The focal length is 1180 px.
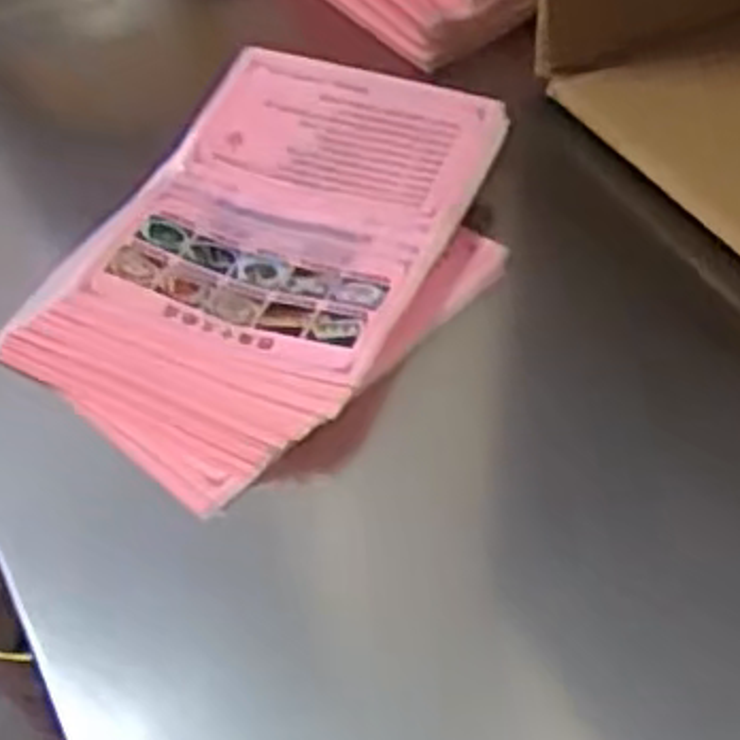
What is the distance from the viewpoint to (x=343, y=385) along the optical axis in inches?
16.66

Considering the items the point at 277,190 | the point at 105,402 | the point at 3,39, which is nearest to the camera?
the point at 105,402

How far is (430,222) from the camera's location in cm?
47.1

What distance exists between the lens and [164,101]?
0.78 metres

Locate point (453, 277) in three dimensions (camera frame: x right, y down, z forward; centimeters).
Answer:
(3.4, -3.7, 47.8)

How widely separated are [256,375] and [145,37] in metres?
0.39

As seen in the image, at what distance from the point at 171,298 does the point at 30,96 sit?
0.42 metres

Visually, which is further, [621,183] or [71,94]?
[71,94]

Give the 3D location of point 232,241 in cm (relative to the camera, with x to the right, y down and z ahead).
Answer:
(-5.5, -5.2, 47.6)

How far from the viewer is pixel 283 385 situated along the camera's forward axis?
0.43 m

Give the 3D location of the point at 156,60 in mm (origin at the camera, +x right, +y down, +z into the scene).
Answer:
(-137, -198, 760)

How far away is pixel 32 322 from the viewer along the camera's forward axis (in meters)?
0.45

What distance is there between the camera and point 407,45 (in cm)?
56.8

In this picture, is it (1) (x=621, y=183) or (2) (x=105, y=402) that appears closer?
(2) (x=105, y=402)

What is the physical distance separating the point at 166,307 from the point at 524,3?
0.23m

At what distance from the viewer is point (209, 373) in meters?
0.43

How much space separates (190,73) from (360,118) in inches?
10.95

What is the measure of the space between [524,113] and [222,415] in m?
0.21

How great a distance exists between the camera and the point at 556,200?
0.53m

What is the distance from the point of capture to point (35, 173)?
84.3 centimetres

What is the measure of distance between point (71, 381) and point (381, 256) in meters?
0.13

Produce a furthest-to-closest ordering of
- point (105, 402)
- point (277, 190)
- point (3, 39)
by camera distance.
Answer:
1. point (3, 39)
2. point (277, 190)
3. point (105, 402)

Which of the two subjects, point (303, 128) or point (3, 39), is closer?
point (303, 128)
